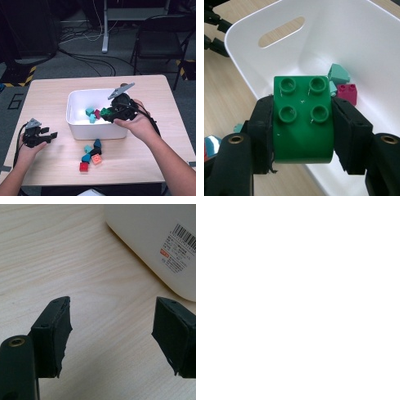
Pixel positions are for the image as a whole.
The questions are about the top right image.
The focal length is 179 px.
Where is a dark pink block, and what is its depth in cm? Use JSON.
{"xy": [347, 93], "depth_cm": 28.7}
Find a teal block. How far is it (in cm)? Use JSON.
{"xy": [338, 74], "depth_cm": 30.3}
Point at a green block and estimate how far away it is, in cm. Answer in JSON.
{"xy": [302, 119], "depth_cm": 9.3}
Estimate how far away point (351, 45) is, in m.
0.28
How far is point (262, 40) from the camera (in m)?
0.40
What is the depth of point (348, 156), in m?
0.07
